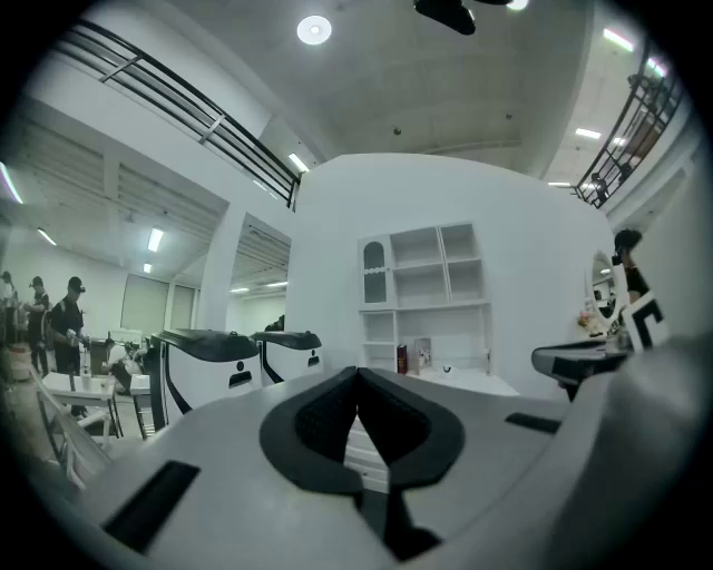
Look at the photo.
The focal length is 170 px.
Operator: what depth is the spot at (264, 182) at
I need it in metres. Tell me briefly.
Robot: 2.16 m from the camera.
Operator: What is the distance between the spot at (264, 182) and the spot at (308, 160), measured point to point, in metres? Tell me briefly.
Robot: About 2.45 m, straight-line.
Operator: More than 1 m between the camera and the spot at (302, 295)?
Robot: yes
